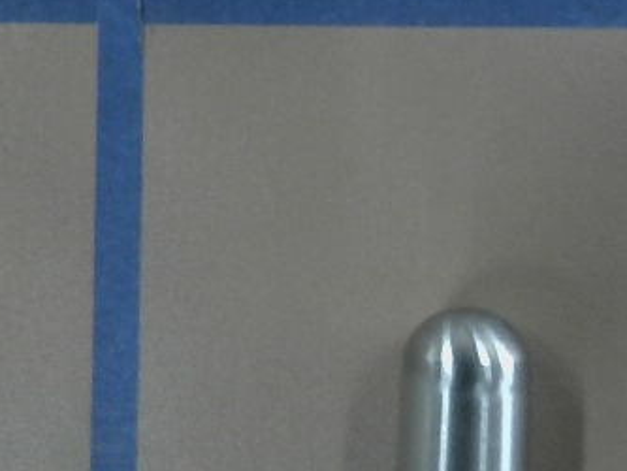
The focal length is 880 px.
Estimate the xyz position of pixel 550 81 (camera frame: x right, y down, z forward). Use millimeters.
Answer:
(47, -31, 170)

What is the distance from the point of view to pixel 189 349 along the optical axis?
18.6cm

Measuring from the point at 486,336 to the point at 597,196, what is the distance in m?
0.036

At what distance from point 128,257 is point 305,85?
5.1cm

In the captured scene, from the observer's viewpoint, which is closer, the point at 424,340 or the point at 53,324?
the point at 424,340

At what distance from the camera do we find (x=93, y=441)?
19.1 centimetres

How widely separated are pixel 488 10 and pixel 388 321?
0.066 meters

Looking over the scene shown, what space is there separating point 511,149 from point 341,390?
0.060 m

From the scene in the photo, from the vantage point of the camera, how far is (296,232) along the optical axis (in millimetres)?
181

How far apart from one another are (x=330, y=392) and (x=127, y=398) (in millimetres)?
43

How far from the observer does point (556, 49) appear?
0.556ft

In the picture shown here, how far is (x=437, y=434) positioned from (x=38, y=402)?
0.085 m

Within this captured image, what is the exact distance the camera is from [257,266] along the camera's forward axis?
18.3 cm

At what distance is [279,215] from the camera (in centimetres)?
18.2

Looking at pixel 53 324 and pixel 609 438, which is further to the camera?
pixel 53 324

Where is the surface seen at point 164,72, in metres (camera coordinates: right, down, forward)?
(-0.030, -0.034, 0.185)

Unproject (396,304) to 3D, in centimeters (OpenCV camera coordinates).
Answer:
(1.7, 1.4, 17.8)

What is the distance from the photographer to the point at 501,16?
6.75 inches

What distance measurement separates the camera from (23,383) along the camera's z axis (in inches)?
7.61

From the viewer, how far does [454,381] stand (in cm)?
16.3
